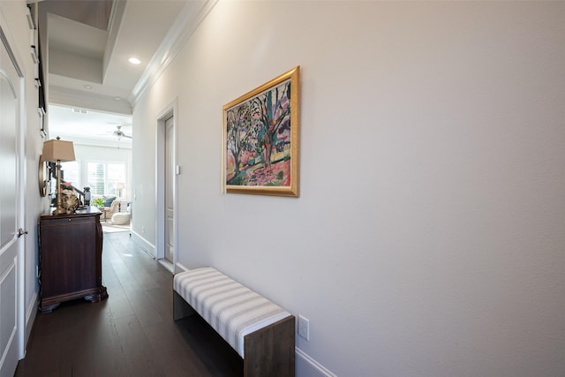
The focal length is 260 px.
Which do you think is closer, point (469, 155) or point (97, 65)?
point (469, 155)

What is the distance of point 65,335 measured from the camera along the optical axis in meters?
2.09

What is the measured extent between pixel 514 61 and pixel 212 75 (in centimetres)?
239

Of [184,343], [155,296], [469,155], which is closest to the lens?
[469,155]

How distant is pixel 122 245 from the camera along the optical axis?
204 inches

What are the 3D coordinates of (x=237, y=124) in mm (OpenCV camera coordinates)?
(-379, -537, 2139)

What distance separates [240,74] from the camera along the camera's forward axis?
2.14m

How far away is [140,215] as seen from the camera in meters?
5.12

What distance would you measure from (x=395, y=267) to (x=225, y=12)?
252 cm

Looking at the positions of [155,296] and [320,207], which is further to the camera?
[155,296]

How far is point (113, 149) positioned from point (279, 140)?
1122 cm

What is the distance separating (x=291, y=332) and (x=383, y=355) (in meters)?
0.56

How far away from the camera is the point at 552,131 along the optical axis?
746mm

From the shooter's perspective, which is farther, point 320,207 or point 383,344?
point 320,207

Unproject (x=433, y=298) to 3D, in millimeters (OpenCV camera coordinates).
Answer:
(587, 431, 1001)

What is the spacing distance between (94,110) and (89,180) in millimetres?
6153

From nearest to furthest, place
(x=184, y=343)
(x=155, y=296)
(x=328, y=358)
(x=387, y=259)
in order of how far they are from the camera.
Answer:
1. (x=387, y=259)
2. (x=328, y=358)
3. (x=184, y=343)
4. (x=155, y=296)

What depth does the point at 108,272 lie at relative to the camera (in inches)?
142

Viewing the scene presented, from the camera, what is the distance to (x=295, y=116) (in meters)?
1.56

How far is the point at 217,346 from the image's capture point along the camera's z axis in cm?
198

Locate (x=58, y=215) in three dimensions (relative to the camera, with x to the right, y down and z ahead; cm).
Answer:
(-225, 27, 258)

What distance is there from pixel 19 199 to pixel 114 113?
14.8 ft

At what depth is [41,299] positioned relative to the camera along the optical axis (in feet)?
8.11
